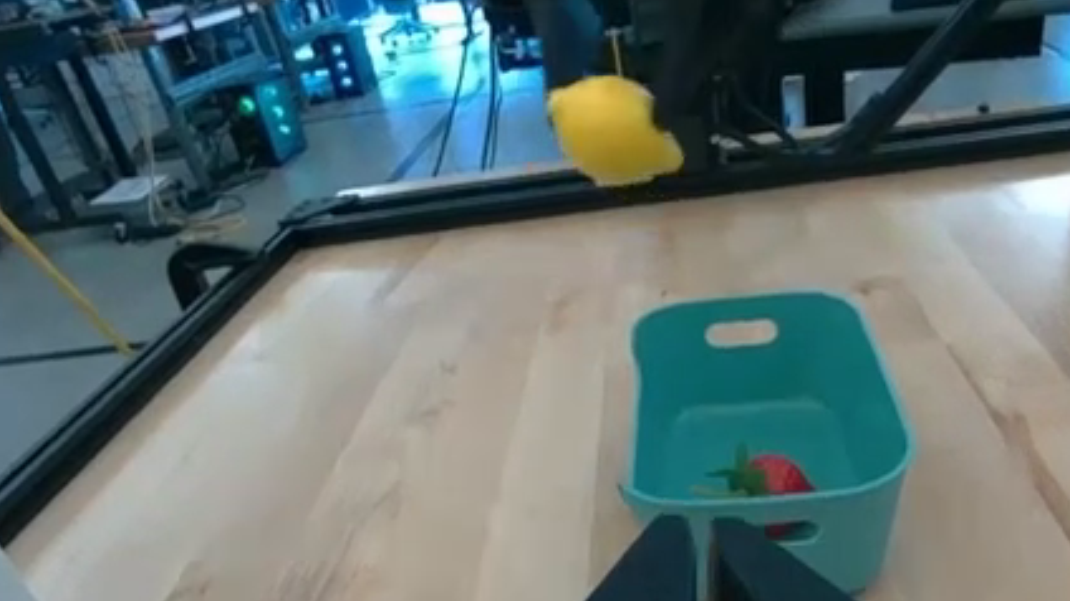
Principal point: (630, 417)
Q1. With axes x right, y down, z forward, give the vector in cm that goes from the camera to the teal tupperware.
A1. (8.0, -1.1, 41.4)

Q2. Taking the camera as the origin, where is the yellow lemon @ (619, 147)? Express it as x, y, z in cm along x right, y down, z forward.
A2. (-0.4, -11.2, 34.0)

